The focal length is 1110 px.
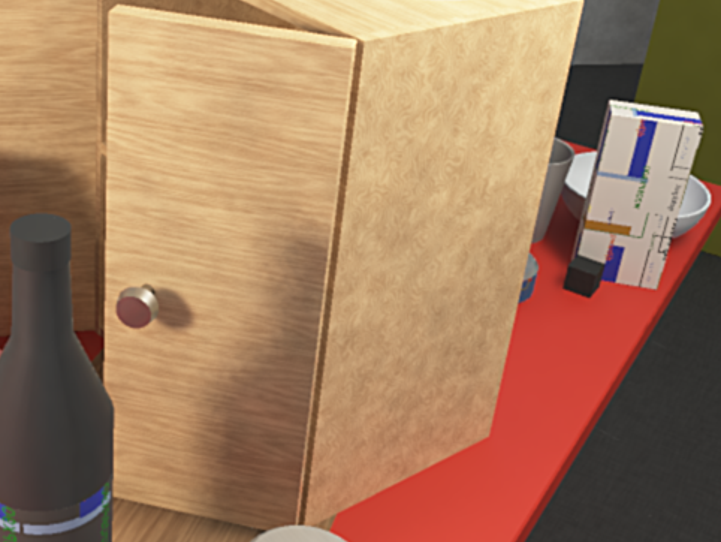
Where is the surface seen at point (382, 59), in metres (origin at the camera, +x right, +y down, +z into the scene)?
(0.013, -0.123, 0.645)

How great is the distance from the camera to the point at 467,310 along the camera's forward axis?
828 millimetres

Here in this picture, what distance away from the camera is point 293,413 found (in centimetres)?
74.9

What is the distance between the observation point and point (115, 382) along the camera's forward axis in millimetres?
760

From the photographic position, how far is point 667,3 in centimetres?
272.4

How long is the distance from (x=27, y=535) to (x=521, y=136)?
415 mm

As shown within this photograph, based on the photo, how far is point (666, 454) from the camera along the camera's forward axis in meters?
2.188

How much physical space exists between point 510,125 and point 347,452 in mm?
259

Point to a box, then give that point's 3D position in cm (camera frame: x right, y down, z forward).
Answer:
(637, 190), at (27.6, -8.0, 113.4)

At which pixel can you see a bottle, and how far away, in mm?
[44,472], 572 mm

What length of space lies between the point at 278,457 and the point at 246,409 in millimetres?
43

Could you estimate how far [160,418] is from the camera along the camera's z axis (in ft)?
2.524

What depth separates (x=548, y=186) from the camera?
3.928 feet

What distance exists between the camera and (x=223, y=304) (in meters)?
0.716

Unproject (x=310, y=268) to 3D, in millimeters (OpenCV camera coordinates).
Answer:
(-31, -1, 693)
